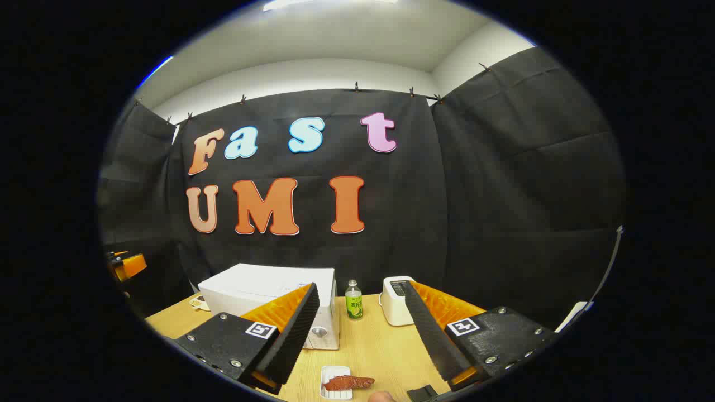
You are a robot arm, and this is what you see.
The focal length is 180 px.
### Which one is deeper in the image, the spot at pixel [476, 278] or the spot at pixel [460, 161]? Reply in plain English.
Of the two, the spot at pixel [460, 161] and the spot at pixel [476, 278], the farther is the spot at pixel [460, 161].

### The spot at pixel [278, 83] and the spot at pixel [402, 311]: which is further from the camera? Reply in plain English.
Between the spot at pixel [278, 83] and the spot at pixel [402, 311], the object deeper in the scene is the spot at pixel [278, 83].

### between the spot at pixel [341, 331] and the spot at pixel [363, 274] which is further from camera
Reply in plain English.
Between the spot at pixel [341, 331] and the spot at pixel [363, 274], the greater distance from the camera belongs to the spot at pixel [363, 274].

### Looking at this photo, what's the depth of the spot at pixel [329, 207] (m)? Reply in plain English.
The spot at pixel [329, 207] is at a depth of 0.878 m.

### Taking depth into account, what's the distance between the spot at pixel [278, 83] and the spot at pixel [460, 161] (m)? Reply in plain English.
Measured point to point, the spot at pixel [278, 83] and the spot at pixel [460, 161] are 1.343 m apart.

